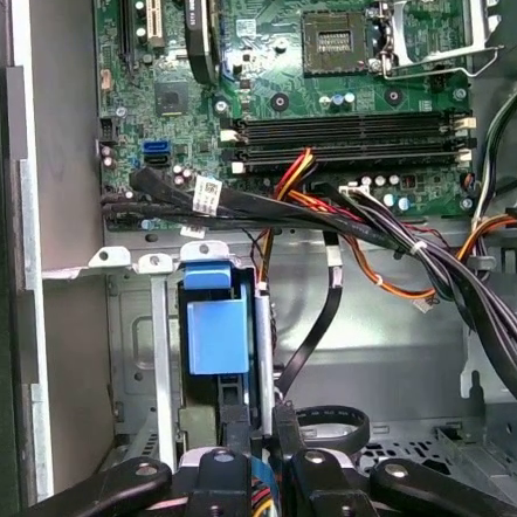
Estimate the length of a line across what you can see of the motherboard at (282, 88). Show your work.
Actual span ≈ 24.1 cm
Opposite edges: (100, 88), (467, 88)
Span in the image = 467 − 100 = 367 px
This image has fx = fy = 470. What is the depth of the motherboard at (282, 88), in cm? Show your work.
Depth = focal length × actual span ÷ span in the image = 470 × 24.1 ÷ 367 = 30.9 cm
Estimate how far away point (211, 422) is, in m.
0.171
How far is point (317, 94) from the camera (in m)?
0.305
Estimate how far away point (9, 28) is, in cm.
15.7
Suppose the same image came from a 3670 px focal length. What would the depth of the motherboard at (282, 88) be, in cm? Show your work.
Depth = focal length × actual span ÷ span in the image = 3670 × 24.1 ÷ 367 = 241.0 cm
